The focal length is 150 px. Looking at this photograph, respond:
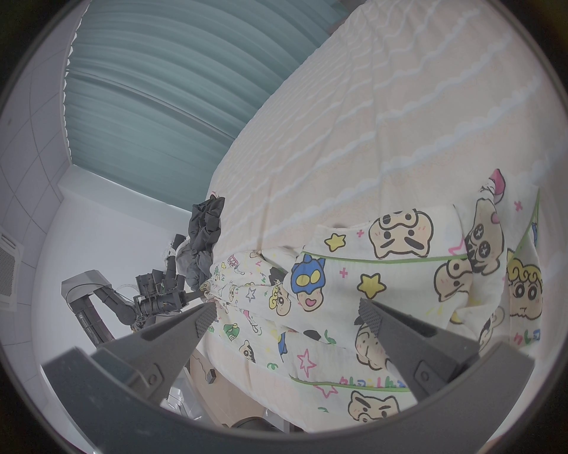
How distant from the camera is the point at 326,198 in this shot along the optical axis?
0.21 meters

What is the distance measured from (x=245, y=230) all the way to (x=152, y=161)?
82.79 inches

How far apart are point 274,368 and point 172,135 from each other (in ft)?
6.59

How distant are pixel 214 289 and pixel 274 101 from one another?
0.95m

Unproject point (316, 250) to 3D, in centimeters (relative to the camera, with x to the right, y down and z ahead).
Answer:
(3.4, 2.4, 15.6)

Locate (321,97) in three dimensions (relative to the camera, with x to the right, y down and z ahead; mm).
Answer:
(99, -335, 318)

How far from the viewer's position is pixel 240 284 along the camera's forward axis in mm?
270

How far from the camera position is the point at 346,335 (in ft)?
0.33

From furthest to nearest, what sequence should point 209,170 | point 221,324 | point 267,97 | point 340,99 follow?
point 209,170, point 267,97, point 221,324, point 340,99

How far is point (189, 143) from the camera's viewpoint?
140.1 cm

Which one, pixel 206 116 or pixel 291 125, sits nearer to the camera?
pixel 291 125

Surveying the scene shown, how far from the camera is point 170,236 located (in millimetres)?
2119

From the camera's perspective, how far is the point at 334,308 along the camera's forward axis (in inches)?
4.57

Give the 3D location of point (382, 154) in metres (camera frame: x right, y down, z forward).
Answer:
(0.120, -0.088, 0.155)

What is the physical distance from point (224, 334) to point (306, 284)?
246 mm

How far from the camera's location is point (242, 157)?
2.356 feet

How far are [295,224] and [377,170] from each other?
14.0 centimetres

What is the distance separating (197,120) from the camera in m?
1.20

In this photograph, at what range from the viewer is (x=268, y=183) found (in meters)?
0.37

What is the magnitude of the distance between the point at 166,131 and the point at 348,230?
1.98 meters

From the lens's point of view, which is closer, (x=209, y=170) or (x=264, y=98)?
(x=264, y=98)

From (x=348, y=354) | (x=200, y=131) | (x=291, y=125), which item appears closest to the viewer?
(x=348, y=354)

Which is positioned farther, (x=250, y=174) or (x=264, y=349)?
(x=250, y=174)
